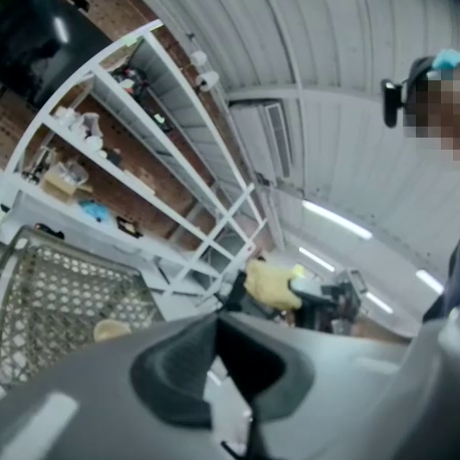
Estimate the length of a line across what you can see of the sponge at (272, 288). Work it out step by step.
True size ≈ 6.1 cm
Edges: (267, 305), (279, 268)
Size in pixels = √((279 - 267)² + (305 - 268)²) = 39 px
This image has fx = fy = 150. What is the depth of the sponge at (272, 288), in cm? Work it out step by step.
Distance from the camera = focal length · true size / size in pixels = 150 · 6.1 / 39 = 23.5 cm
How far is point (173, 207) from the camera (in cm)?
200.0
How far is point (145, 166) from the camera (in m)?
1.497
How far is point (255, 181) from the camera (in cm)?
267.7
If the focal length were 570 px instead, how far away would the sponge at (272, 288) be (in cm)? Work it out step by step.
Distance from the camera = focal length · true size / size in pixels = 570 · 6.1 / 39 = 89.2 cm
